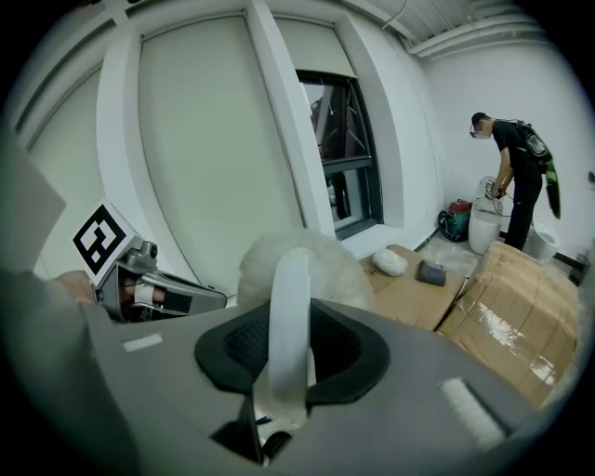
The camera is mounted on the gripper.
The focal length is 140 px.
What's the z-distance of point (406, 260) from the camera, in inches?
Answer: 24.4 inches
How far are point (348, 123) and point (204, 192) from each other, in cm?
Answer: 136.6 centimetres
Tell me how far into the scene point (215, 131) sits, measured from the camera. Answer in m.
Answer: 0.604 metres
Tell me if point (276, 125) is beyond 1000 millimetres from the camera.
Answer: No
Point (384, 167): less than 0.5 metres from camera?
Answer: No
